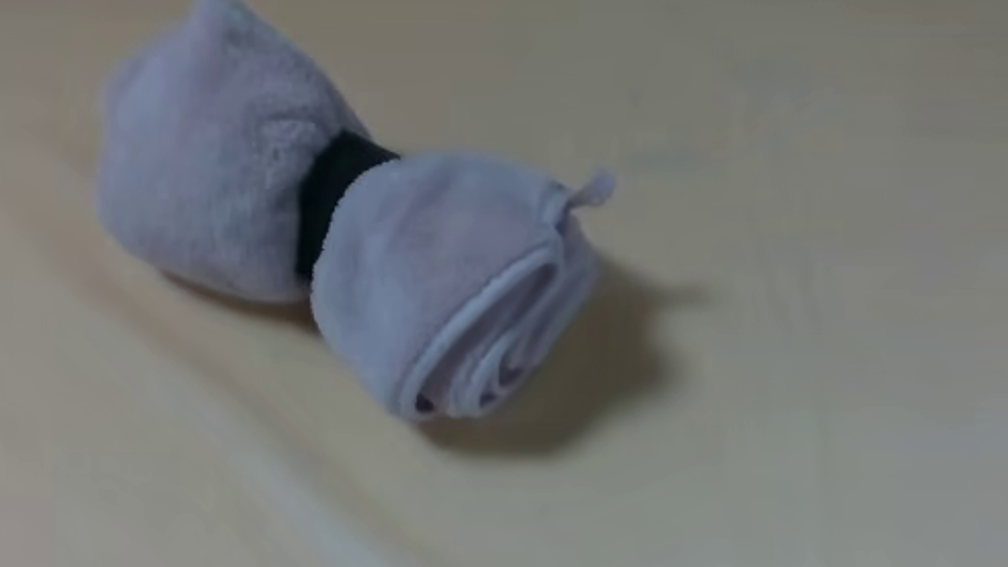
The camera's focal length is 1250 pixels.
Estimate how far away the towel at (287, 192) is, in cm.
43.6
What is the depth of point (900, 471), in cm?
46.9
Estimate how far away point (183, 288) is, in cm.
48.6
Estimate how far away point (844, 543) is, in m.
0.455
